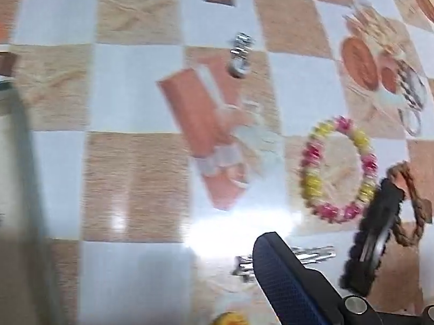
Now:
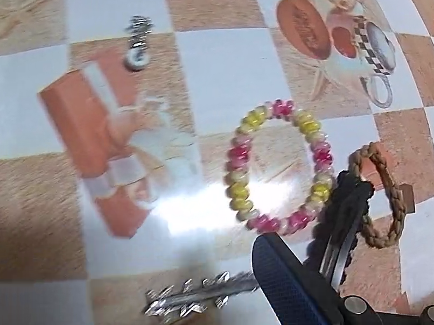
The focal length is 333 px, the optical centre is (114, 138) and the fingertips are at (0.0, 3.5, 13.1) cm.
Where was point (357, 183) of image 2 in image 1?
[393, 189]
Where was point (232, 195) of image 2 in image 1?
[305, 185]
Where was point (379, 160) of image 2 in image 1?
[409, 176]
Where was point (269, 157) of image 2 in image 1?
[331, 160]
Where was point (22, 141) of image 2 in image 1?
[142, 120]
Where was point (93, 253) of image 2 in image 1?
[197, 220]
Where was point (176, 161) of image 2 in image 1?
[266, 153]
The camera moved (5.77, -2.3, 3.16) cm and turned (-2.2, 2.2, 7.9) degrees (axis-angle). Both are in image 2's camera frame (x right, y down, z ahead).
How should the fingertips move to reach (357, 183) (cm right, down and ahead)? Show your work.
Match in image 1: (393, 189)
Lens distortion: too large to triangulate
Depth by eye ≈ 14.9 cm
Right of the camera ≈ 13.6 cm
Down from the camera ≈ 2.5 cm
Offset = (right, down, depth) - fingertips = (13.6, 2.5, 14.9) - (0.0, 3.5, 13.1) = (13.6, -1.0, 1.8) cm
Between the fingers? no
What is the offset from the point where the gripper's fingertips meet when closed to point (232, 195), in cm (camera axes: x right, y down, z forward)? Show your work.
Match in image 1: (305, 185)
Lens distortion: too large to triangulate
Depth by eye ≈ 16.3 cm
Right of the camera ≈ 6.1 cm
Down from the camera ≈ 2.9 cm
Offset = (right, down, depth) - fingertips = (6.1, 2.9, 16.3) - (0.0, 3.5, 13.1) = (6.1, -0.6, 3.2) cm
Between the fingers? no
